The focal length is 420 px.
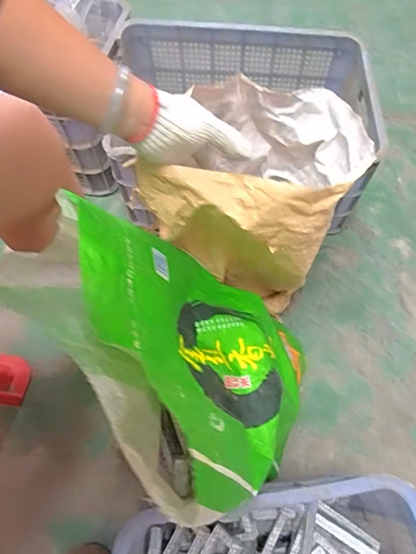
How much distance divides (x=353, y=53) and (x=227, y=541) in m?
0.900

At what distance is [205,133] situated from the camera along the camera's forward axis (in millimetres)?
430

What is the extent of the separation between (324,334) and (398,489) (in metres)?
0.394

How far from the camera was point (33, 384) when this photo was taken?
0.846 meters

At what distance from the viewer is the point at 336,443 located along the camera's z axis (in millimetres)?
775

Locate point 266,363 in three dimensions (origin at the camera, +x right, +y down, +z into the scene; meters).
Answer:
(0.085, 0.118, 0.584)

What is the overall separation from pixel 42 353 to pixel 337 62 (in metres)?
0.876

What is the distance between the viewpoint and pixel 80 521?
2.418 ft

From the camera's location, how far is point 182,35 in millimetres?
873

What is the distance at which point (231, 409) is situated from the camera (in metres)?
0.529

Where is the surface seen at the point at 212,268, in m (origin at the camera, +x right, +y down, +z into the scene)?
(0.011, -0.016, 0.696)

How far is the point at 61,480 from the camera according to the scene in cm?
77.2

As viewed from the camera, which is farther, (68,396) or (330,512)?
(68,396)

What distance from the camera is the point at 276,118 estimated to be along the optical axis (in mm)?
590

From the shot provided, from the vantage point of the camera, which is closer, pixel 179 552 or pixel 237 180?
pixel 237 180

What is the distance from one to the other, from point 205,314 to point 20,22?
398 millimetres

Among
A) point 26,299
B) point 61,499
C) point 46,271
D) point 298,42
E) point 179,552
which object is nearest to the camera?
point 26,299

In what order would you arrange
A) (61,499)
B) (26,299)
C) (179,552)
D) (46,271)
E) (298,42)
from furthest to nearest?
(298,42) > (61,499) > (179,552) > (46,271) > (26,299)

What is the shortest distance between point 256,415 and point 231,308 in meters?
0.155

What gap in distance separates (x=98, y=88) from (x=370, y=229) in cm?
77.0

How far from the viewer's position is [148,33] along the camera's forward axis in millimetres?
884

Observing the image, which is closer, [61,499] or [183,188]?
[183,188]

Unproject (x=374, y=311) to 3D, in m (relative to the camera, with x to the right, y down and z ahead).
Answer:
(0.365, 0.074, 0.876)
